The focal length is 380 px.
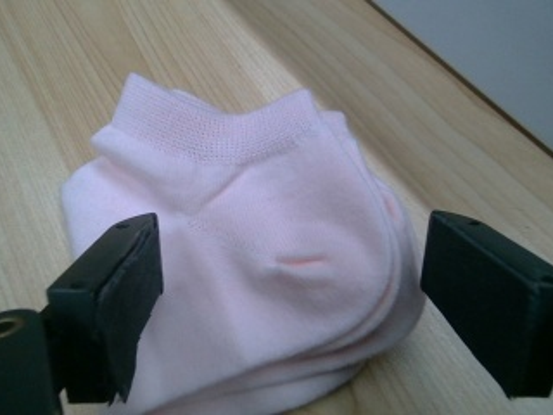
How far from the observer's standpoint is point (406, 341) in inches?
4.50

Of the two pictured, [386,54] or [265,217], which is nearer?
[265,217]

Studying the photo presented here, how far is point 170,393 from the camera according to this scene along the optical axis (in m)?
0.086

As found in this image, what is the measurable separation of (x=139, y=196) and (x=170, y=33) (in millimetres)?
92

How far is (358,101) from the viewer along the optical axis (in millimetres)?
149

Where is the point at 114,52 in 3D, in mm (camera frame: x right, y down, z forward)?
(-69, -66, 157)

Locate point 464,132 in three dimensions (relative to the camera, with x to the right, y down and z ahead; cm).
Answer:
(7.1, -2.8, 14.4)

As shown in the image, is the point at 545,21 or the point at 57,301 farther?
the point at 545,21

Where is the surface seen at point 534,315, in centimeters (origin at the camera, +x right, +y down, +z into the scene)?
(4.2, 1.8, 6.3)

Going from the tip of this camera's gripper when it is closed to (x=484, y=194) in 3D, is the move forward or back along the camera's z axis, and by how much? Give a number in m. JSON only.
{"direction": "forward", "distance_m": 0.021}

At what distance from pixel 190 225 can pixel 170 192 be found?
0.012 meters

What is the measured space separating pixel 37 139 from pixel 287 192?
10.6cm

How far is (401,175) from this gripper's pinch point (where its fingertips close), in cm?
5.0

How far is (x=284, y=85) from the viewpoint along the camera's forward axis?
5.96 inches

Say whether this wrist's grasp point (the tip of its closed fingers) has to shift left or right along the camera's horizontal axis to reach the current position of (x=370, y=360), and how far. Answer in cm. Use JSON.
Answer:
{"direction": "right", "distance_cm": 2.3}

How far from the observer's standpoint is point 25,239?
0.124 m

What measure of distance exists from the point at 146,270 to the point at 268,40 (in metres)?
0.121

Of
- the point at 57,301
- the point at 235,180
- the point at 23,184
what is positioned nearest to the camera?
the point at 57,301

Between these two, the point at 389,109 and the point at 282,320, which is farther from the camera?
the point at 389,109

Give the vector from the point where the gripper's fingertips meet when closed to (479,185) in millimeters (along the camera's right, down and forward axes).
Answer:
(67, -14, 23)

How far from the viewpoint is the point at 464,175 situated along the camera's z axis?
5.39 inches

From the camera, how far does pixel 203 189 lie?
114 mm

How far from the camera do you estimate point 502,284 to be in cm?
6.8

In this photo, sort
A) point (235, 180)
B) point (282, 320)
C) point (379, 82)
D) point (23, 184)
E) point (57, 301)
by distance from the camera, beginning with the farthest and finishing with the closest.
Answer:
1. point (379, 82)
2. point (23, 184)
3. point (235, 180)
4. point (282, 320)
5. point (57, 301)

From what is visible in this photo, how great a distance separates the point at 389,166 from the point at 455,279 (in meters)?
0.064

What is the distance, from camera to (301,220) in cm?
9.3

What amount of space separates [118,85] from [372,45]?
0.352 ft
